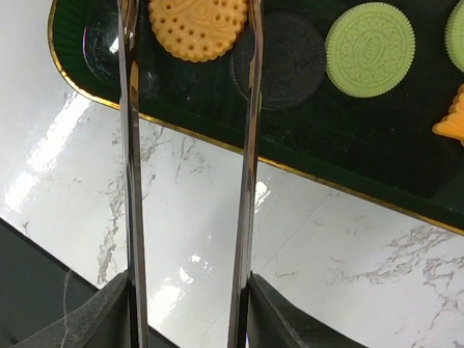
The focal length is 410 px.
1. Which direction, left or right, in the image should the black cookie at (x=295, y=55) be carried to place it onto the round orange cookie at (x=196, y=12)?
left
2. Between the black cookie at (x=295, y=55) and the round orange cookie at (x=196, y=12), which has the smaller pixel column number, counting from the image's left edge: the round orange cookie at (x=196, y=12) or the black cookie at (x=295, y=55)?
the round orange cookie
